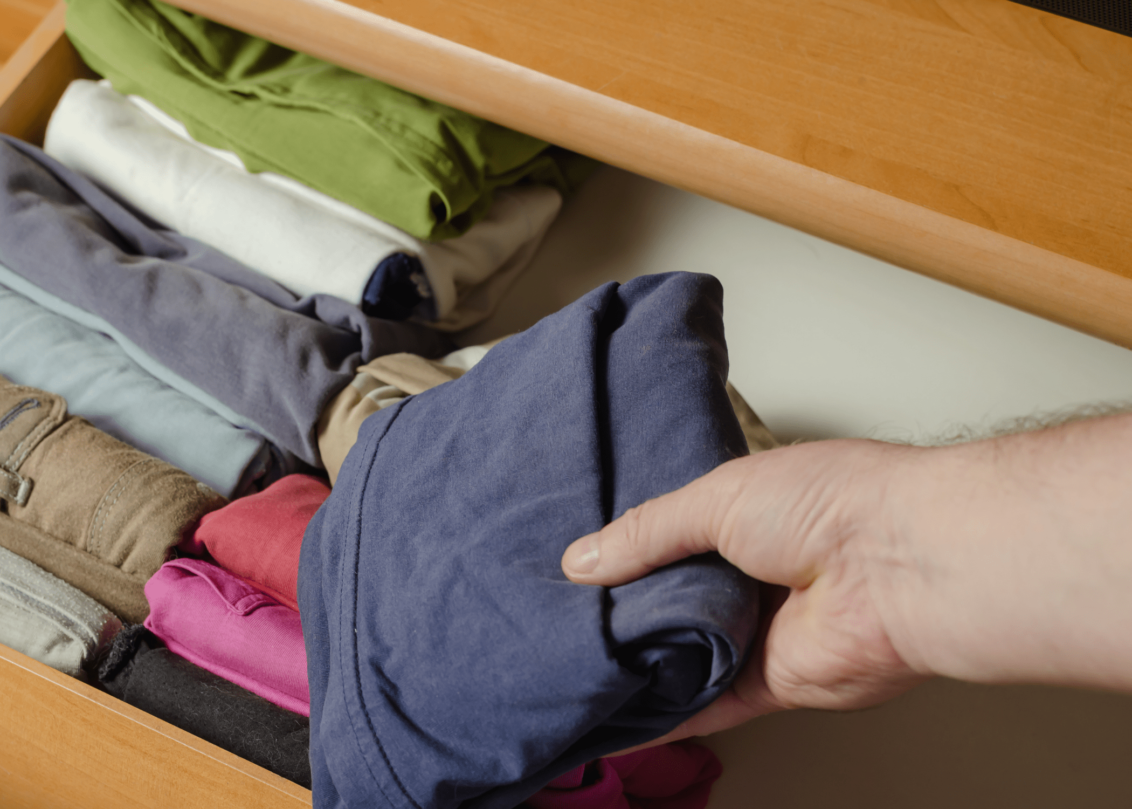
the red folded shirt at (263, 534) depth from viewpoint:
51.8 cm
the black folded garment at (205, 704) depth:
48.6 cm
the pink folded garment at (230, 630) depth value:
49.8 cm
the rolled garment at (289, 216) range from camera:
63.7 cm
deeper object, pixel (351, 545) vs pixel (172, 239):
Pixel (172, 239)
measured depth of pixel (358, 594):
44.7 cm
